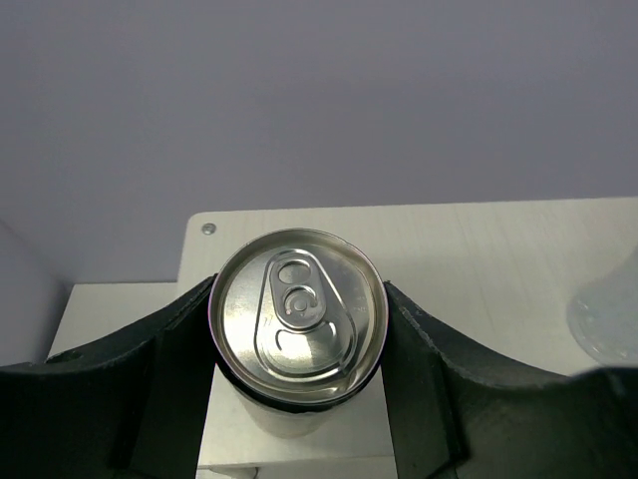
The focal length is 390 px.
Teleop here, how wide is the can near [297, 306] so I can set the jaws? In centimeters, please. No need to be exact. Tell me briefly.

The breadth of the can near [297, 306] is about 5cm.

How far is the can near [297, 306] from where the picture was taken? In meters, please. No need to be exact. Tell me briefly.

In this image, the depth of the can near [297, 306] is roughly 0.12m.

